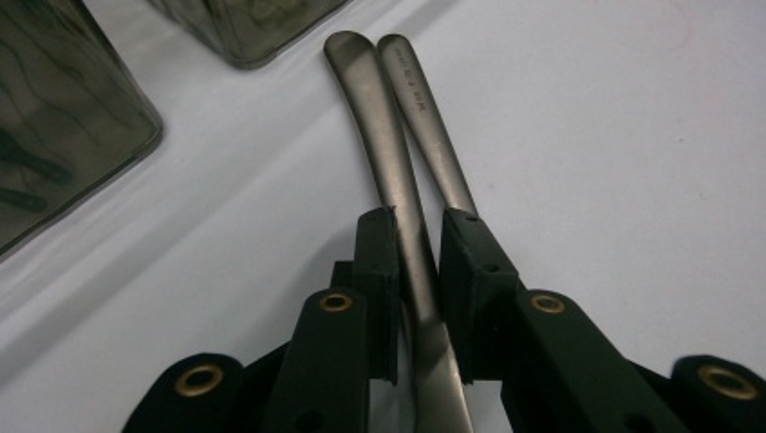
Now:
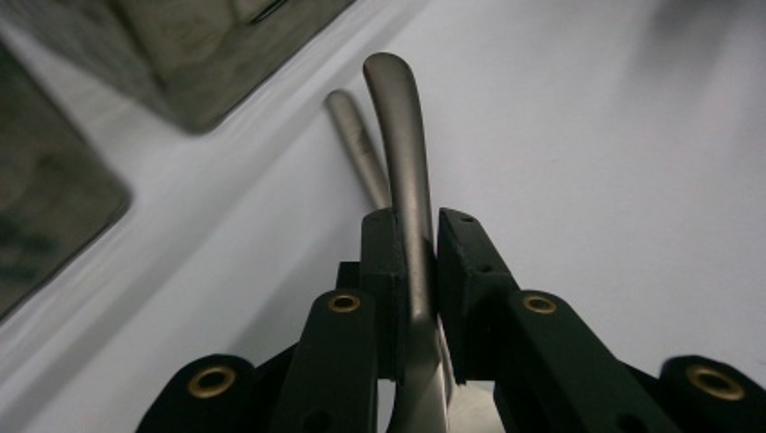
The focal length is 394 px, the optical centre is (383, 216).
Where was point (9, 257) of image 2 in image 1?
[15, 179]
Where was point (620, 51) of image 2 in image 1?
out of view
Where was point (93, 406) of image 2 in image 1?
[90, 367]
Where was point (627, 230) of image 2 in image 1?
out of view
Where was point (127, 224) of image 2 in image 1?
[156, 162]
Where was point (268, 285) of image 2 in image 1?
[306, 253]
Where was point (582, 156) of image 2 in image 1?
[723, 139]
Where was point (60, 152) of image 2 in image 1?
[77, 57]
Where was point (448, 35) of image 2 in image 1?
out of view
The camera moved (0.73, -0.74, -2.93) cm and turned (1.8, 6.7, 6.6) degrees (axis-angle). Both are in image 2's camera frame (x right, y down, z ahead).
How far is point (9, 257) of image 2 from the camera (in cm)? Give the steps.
Match in image 1: (15, 179)
Lens distortion: small
With the camera's turn undone = (15, 179) rotated by (-1.8, -6.7, -6.6) degrees = (-83, 238)
Disparity in x = -83 − 9 = -92 px
Pixels from centre = -83 − 383 = -466 px
Depth = (focal length × move right − pixels from centre × move ahead) / disparity = (394 × 0.73 − (-466) × (-2.93)) / (-92) = (287.62 − 1365.38) / (-92) = -1077.76 / (-92) = 11.7 cm
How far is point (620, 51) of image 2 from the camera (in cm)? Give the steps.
Match in image 1: out of view, so can't triangulate
Depth by eye ≈ 21.3 cm
